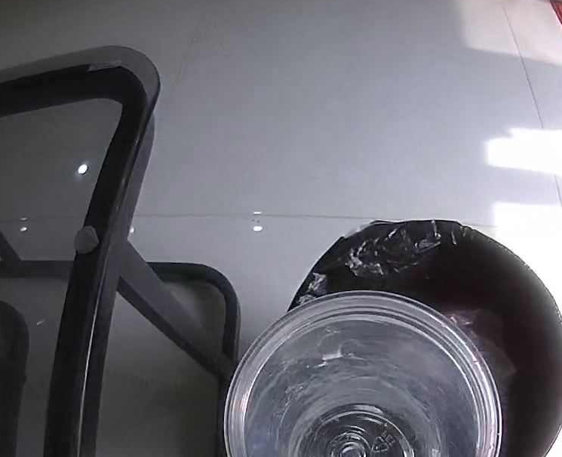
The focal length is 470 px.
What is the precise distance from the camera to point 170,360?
68.7 centimetres

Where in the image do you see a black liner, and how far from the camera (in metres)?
(522,310), 0.415 metres

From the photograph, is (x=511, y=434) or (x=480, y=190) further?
(x=480, y=190)

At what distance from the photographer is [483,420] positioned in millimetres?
79

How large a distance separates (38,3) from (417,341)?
1.766 metres

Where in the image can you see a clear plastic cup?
(360, 426)

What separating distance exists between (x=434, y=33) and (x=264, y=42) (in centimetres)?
40.7

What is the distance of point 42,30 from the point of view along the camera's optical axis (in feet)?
4.040

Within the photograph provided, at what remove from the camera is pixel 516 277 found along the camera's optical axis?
0.418 metres

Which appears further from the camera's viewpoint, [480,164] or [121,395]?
[480,164]

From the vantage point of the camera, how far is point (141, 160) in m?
0.321

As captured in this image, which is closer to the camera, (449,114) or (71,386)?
(71,386)

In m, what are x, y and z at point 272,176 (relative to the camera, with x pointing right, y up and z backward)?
(-0.016, 0.095, -0.841)

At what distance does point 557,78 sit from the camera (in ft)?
3.113

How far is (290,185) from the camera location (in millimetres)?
828

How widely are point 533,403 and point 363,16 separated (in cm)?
99.3

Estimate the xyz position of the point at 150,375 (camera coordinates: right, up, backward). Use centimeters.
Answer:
(-20.9, -21.9, -67.7)

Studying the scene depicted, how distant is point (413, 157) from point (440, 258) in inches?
17.30

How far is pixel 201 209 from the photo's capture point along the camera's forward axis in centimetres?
82.1
